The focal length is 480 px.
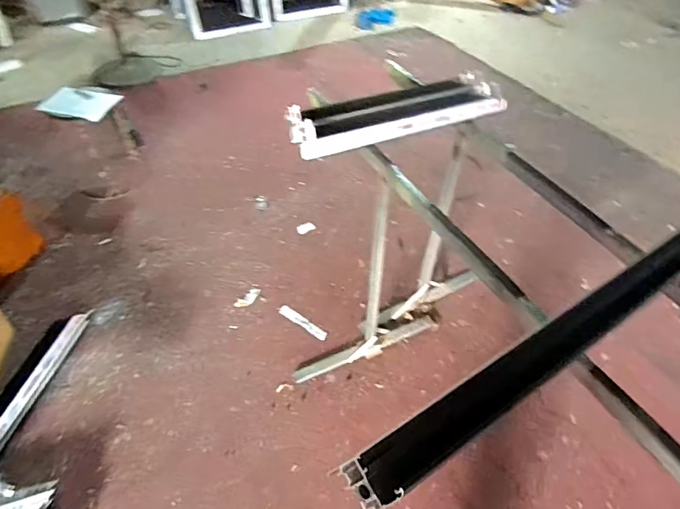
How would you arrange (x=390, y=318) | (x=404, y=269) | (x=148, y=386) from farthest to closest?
(x=404, y=269)
(x=390, y=318)
(x=148, y=386)

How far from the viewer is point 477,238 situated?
267.1cm

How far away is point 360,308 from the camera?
2069 millimetres

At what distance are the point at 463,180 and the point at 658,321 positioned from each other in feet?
3.946

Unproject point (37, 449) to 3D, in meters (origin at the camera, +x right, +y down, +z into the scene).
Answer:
(-1.003, 0.649, 1.643)

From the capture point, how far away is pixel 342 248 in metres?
2.343

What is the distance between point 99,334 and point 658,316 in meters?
2.324

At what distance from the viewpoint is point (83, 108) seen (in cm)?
251.8

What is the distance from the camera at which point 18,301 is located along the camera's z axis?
218.6 cm

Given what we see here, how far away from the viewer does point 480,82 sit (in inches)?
59.52

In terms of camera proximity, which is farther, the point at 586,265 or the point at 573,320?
the point at 586,265

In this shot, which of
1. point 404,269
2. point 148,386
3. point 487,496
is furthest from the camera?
point 404,269

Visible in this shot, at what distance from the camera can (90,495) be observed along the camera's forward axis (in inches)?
61.23

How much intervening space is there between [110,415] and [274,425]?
58.2 cm

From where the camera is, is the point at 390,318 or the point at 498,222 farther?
the point at 498,222

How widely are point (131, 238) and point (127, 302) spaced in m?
0.645

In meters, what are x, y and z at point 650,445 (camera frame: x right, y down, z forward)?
(0.502, 0.309, 0.755)

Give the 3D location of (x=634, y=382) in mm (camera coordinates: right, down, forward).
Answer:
(1186, 515, 1885)

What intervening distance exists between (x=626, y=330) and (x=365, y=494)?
5.520ft

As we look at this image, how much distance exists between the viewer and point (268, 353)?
6.260ft

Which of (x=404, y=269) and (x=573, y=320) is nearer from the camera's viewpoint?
(x=573, y=320)

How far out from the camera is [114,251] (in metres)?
2.489

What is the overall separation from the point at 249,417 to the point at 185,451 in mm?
231
